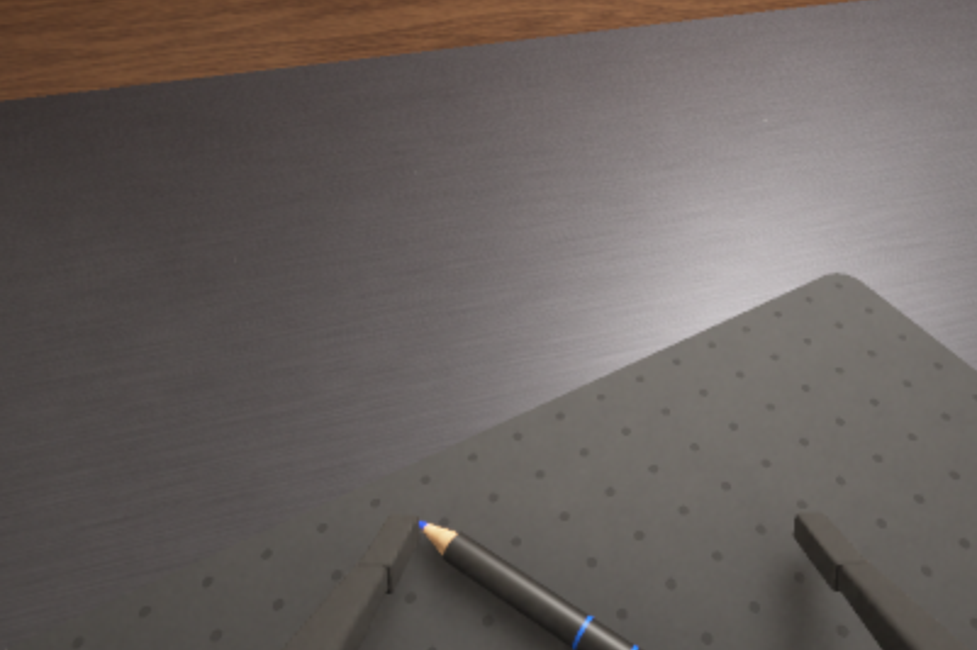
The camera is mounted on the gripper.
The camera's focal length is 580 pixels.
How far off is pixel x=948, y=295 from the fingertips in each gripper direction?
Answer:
The hand-frame displacement from the fingertips to pixel x=948, y=295 is 14.4 centimetres right, 5.7 centimetres up and 8.5 centimetres forward.
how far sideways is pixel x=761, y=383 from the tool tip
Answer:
The horizontal offset in the image from the tool tip to pixel x=761, y=383 is 5.8 centimetres right.
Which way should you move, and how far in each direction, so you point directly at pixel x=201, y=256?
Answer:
The in-plane displacement between the gripper axis and pixel x=201, y=256 amounts to 17.4 centimetres left and 7.1 centimetres up.
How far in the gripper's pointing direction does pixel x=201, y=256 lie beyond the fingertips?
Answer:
In the pointing direction, the distance still to close between the jaws and pixel x=201, y=256 is 11.0 centimetres.
